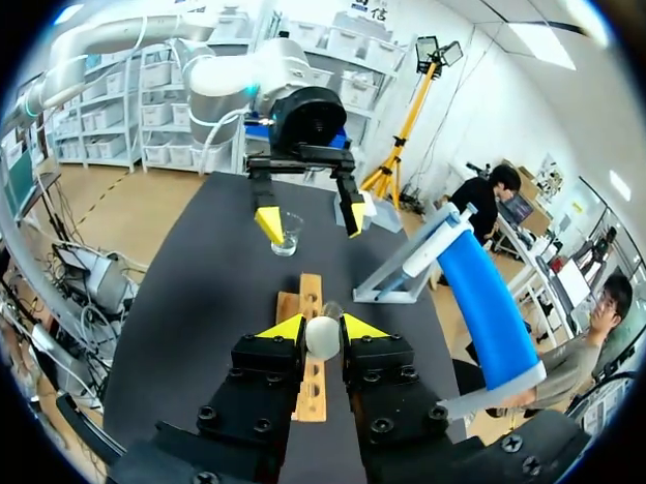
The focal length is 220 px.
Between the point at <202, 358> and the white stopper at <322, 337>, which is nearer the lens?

The white stopper at <322, 337>, I think.

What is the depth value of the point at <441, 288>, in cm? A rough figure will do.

It's roughly 170 cm from the lens.

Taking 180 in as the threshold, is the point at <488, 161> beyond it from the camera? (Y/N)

N

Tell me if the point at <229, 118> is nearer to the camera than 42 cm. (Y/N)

Y

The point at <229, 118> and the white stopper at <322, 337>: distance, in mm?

About 335 mm apart.

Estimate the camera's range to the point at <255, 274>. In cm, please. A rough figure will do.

It's 45 cm away.

